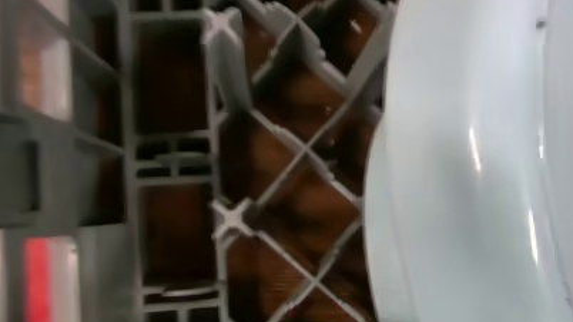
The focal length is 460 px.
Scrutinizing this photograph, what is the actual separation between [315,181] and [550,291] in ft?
0.482

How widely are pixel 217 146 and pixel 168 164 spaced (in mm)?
22

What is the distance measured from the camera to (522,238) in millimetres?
68

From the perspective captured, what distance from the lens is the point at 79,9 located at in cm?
17.4

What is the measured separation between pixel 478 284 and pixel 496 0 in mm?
48

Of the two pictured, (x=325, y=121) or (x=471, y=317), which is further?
(x=325, y=121)

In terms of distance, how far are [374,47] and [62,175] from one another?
13.2 centimetres

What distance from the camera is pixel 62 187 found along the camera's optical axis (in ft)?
0.465

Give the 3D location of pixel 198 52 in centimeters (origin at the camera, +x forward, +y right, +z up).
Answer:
(21.5, -3.9, 4.9)

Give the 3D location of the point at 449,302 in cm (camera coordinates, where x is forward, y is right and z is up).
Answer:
(7.6, 2.8, -2.4)

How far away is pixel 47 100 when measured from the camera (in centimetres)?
15.0

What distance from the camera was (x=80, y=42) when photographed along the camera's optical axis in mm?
168

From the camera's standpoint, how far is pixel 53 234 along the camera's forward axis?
0.134m

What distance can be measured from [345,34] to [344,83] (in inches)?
1.03

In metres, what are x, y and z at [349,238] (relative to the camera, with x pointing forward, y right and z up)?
(0.203, 0.028, -0.035)

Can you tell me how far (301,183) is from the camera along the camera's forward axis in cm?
21.0

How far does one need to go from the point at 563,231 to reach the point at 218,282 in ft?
0.493

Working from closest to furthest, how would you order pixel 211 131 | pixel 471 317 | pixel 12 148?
pixel 471 317
pixel 12 148
pixel 211 131

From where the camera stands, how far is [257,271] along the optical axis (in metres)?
0.206

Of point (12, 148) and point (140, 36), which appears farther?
point (140, 36)

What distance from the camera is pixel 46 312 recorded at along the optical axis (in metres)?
0.203

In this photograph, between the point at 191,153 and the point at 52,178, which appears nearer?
the point at 52,178

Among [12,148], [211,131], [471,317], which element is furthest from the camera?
[211,131]
